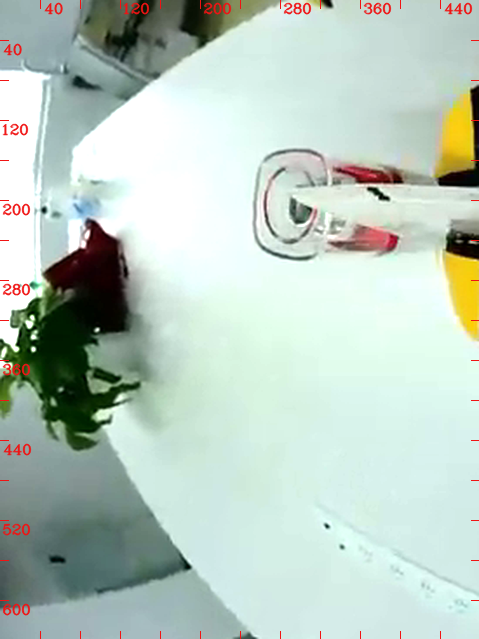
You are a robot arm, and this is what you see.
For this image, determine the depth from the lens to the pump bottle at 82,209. The pump bottle at 82,209 lies at roughly 102.0 cm from the camera.
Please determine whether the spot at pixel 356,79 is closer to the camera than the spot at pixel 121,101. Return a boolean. True
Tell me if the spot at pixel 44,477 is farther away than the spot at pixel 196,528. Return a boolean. True
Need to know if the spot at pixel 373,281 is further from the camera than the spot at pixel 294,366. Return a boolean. False
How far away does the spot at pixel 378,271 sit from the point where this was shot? The camera's distance to the spot at pixel 378,271 comes out to 28.2 cm.
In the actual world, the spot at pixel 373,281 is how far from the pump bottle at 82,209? Taking depth into account, the spot at pixel 373,281 and the pump bottle at 82,209 are 98.5 cm apart.
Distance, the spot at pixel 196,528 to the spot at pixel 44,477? The distance separating the spot at pixel 196,528 and the spot at pixel 44,477 is roughly 213.6 cm.
